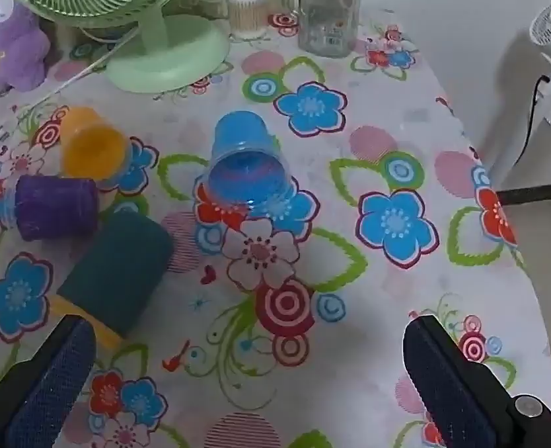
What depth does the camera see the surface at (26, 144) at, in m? 0.453m
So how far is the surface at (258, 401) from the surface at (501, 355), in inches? 8.3in
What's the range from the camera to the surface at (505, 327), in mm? 318mm
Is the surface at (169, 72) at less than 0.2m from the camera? no
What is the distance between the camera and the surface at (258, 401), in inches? 11.7in
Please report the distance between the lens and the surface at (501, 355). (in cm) 30.5cm
